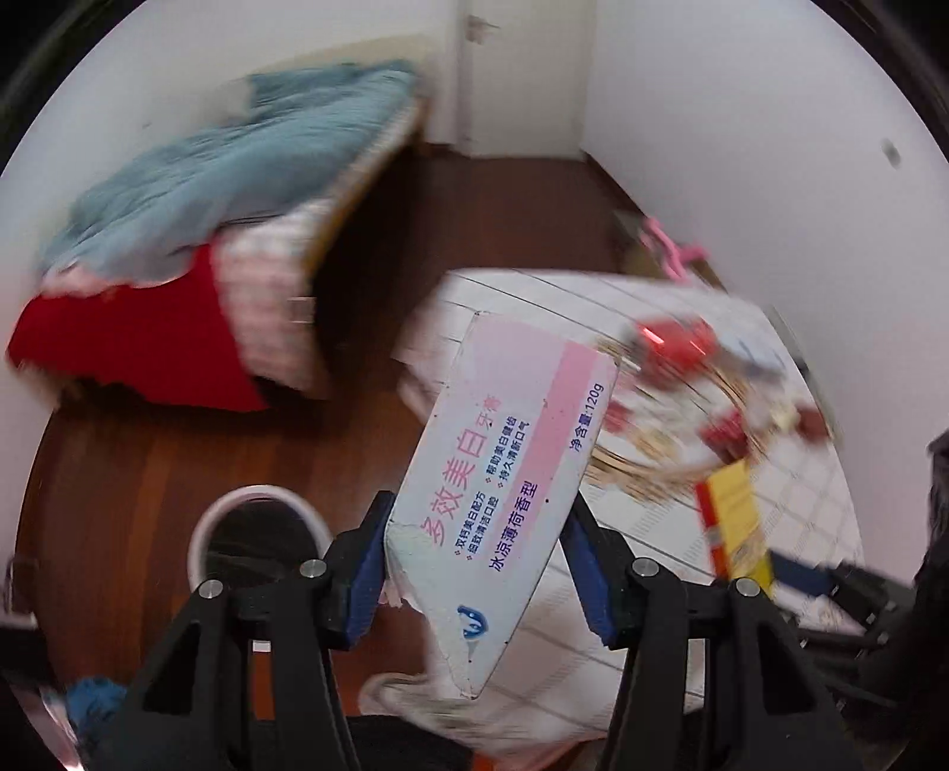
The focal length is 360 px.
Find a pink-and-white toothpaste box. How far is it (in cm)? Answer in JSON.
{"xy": [504, 474], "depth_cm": 9.8}
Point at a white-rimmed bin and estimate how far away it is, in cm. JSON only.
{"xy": [204, 534], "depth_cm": 41.2}
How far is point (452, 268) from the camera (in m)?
1.219
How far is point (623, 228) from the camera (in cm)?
130.8
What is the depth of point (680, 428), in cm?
36.0
